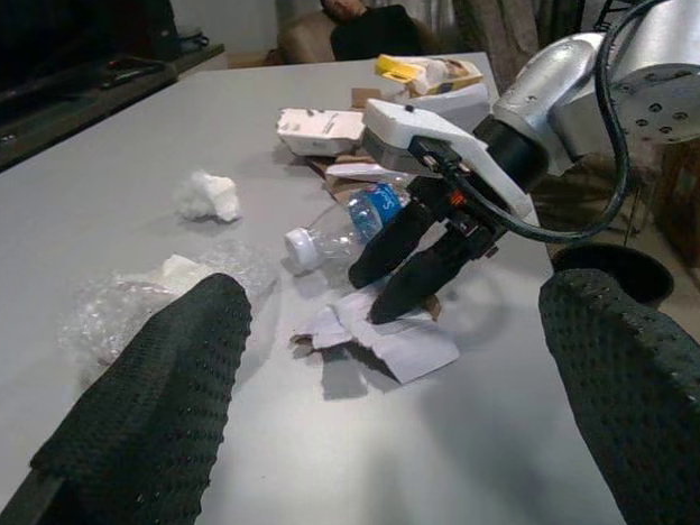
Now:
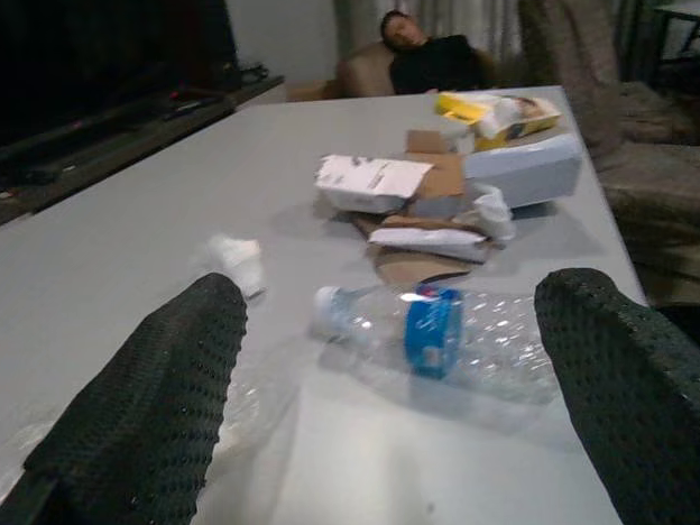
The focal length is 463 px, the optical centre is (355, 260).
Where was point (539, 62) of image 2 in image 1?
[470, 32]
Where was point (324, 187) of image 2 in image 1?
[285, 134]
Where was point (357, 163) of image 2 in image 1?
[311, 114]
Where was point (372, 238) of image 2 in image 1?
[329, 172]
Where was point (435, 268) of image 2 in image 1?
hidden
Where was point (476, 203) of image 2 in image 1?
hidden
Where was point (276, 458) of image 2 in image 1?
[268, 321]
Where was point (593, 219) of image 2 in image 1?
hidden
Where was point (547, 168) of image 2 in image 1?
[467, 112]
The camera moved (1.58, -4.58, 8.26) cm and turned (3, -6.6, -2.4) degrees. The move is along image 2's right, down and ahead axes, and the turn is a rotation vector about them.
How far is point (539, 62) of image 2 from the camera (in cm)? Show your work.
In image 1: (470, 32)
Lens distortion: small
With the camera's turn undone = (470, 32) rotated by (-3, 6.6, 2.4) degrees = (534, 60)
Disparity in x = 534 - 539 = -5 px, too small to triangulate
Depth by eye: about 109.9 cm
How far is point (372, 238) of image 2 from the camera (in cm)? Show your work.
In image 1: (329, 172)
Lens distortion: small
With the camera's turn undone = (329, 172) rotated by (-3, 6.6, 2.4) degrees = (386, 197)
Disparity in y = 197 - 238 = -41 px
Pixels from centre = 197 - 260 = -63 px
Depth = (focal length * move down - pixels from centre * move ahead) / disparity = (463 * (-4.58) - (-63) * 8.26) / (-41) = (-2120.54 - (-520.38)) / (-41) = -1600.16 / (-41) = 39.0 cm
